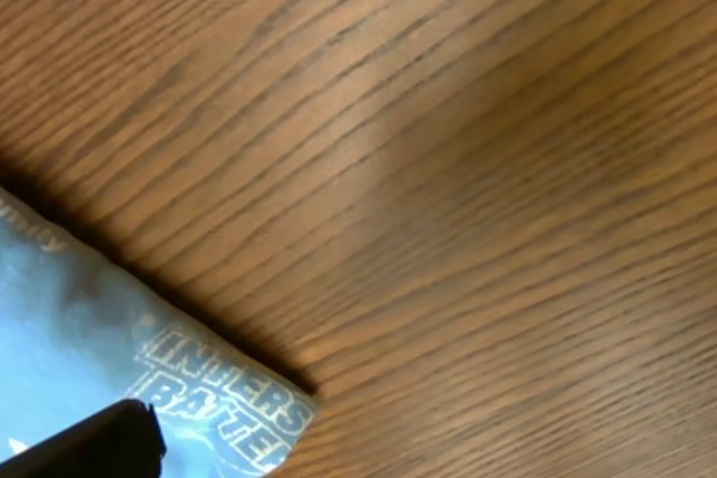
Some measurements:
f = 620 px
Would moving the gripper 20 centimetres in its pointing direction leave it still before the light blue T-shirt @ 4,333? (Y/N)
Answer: N
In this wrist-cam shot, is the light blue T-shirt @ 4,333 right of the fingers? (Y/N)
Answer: N
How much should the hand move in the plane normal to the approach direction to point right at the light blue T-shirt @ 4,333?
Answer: 16.4 centimetres to the left, then 6.5 centimetres down
